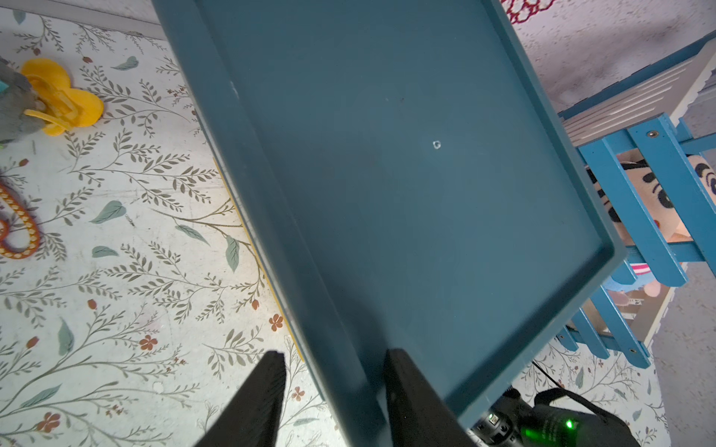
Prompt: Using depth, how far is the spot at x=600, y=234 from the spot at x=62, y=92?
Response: 479mm

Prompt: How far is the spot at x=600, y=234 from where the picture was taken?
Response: 146mm

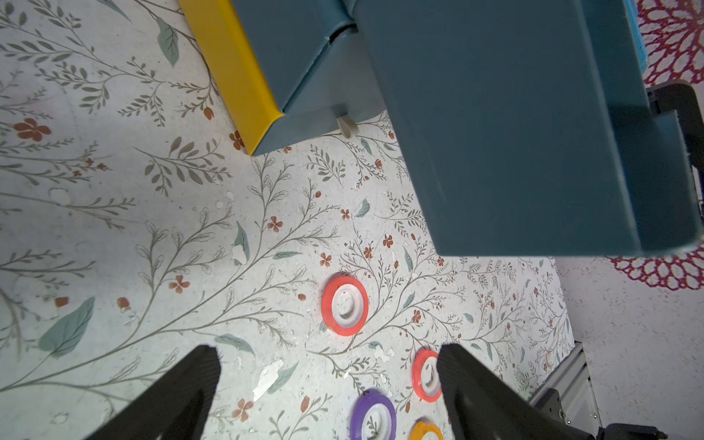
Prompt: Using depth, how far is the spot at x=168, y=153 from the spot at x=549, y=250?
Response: 235mm

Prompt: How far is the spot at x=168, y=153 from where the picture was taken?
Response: 193mm

